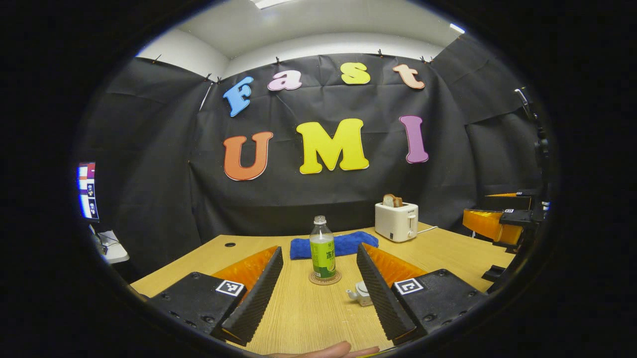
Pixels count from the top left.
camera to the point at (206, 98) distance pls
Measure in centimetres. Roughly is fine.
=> 80 centimetres
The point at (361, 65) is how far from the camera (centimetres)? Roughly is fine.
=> 72 centimetres
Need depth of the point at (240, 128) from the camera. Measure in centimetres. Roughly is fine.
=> 77 centimetres
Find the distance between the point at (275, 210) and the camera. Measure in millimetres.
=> 702 millimetres
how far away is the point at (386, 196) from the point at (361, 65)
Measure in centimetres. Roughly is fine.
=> 92 centimetres
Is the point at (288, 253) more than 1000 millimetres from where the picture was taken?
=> No
